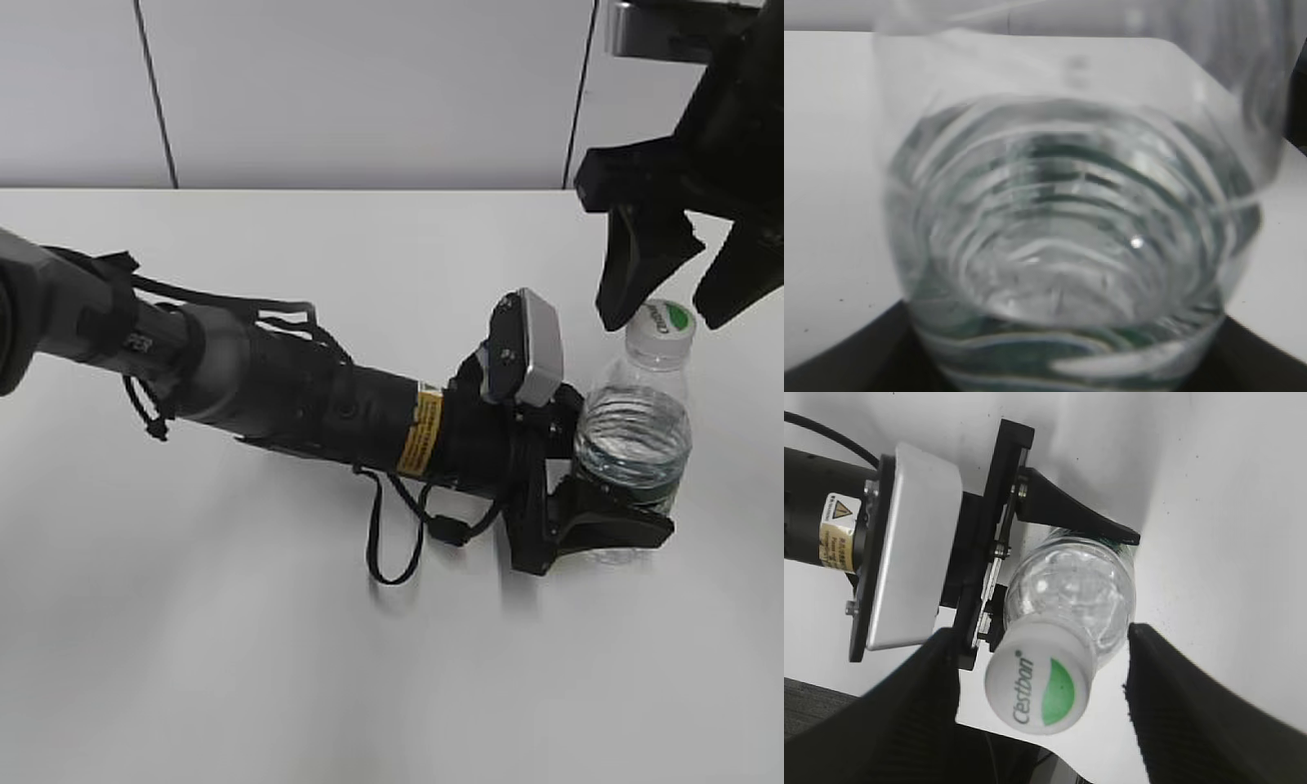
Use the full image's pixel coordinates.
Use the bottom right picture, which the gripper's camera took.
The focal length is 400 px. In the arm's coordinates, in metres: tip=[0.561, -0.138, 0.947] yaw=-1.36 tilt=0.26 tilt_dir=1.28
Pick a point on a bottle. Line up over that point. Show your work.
Bottle: pixel (1074, 592)
Where the gripper would land: (1043, 657)
Gap right in the image ≈ 0.003 m
Gap up in the image ≈ 0.006 m
Image right, in the arm's axes = (cos(yaw), sin(yaw)) = (cos(-1.36), sin(-1.36)) = (0.209, -0.978)
Image up, in the arm's axes = (-sin(yaw), cos(yaw)) = (0.978, 0.209)
Move = gap right × image right + gap up × image up = 0.003 × (0.209, -0.978) + 0.006 × (0.978, 0.209) = (0.006, -0.002) m
Target = tip + move = (0.561, -0.138) + (0.006, -0.002) = (0.567, -0.140) m
Distance to move = √(0.006² + (-0.002)²) = 0.006 m
Lined up to begin with (within 0.02 m)? 0.006 < 0.02, so yes
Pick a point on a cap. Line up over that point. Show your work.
Cap: pixel (1038, 684)
Where the gripper would land: (1043, 657)
Gap right in the image ≈ 0.000 m
Gap up in the image ≈ -0.003 m
Image right, in the arm's axes = (cos(yaw), sin(yaw)) = (cos(-1.36), sin(-1.36)) = (0.209, -0.978)
Image up, in the arm's axes = (-sin(yaw), cos(yaw)) = (0.978, 0.209)
Move = gap right × image right + gap up × image up = 0.000 × (0.209, -0.978) + (-0.003) × (0.978, 0.209) = (-0.003, -0.001) m
Target = tip + move = (0.561, -0.138) + (-0.003, -0.001) = (0.558, -0.139) m
Distance to move = √((-0.003)² + (-0.001)²) = 0.003 m
Lined up to begin with (within 0.02 m)? 0.003 < 0.02, so yes
